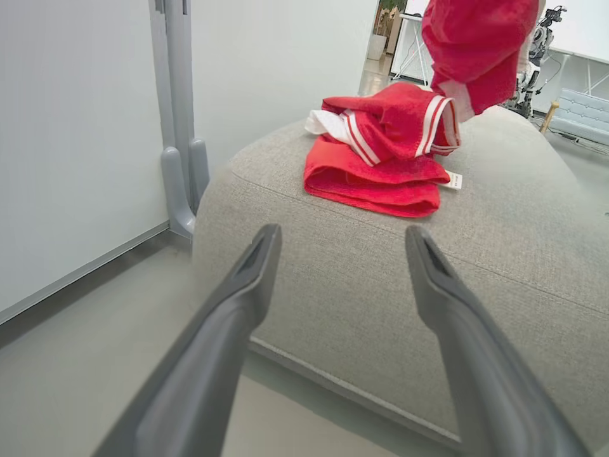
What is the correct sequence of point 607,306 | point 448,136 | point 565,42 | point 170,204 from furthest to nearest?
point 565,42
point 170,204
point 448,136
point 607,306

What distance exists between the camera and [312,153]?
34.2cm

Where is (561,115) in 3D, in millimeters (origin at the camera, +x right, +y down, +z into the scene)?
(1984, -871, 2133)

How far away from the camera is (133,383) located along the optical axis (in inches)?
18.42

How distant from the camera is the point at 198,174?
68.2 centimetres

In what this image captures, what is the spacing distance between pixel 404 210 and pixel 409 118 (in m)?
0.095

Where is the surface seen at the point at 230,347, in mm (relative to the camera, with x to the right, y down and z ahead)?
(-16, 27, 71)

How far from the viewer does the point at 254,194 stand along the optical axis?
351mm

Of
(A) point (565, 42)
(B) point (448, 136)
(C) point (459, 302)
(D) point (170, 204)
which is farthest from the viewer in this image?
(A) point (565, 42)

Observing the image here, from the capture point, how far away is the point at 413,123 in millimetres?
305

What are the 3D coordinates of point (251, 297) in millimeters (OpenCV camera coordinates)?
(-13, 18, 81)

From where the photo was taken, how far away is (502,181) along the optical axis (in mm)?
366

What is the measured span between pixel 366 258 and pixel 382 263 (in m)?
0.016

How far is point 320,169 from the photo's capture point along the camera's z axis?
0.319m

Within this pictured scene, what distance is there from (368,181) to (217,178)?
186mm

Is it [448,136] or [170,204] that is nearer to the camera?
[448,136]

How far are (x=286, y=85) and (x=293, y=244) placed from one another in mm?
673

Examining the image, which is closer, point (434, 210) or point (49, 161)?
point (434, 210)

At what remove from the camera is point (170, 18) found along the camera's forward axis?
1.664 ft

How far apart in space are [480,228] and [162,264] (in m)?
0.606

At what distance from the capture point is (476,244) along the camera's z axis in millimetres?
286

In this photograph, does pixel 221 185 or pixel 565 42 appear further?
pixel 565 42

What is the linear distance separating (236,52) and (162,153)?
0.268 meters
